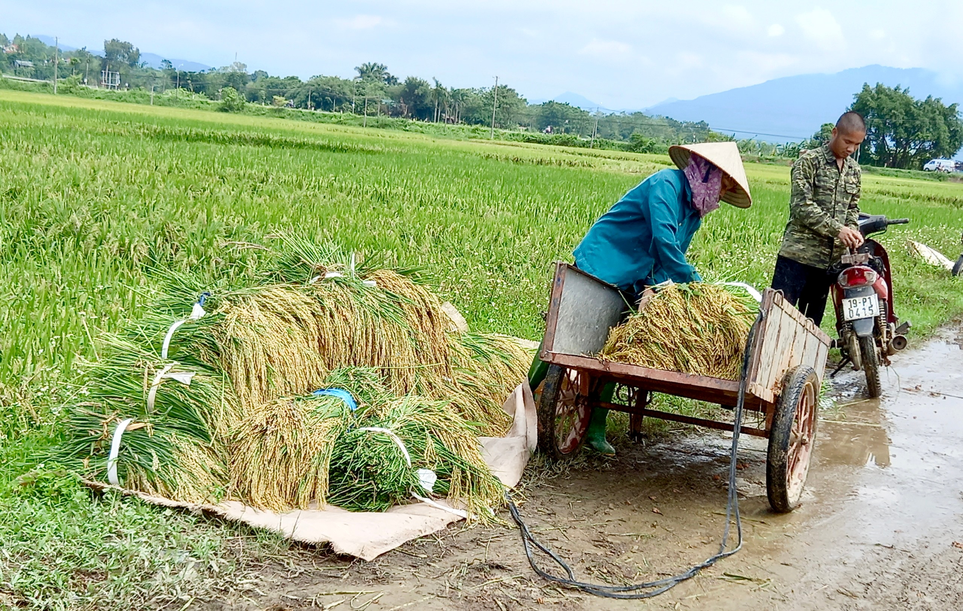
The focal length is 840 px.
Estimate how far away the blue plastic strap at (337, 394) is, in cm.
372.9
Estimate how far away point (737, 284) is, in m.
3.932
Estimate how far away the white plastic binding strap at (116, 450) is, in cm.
309.6
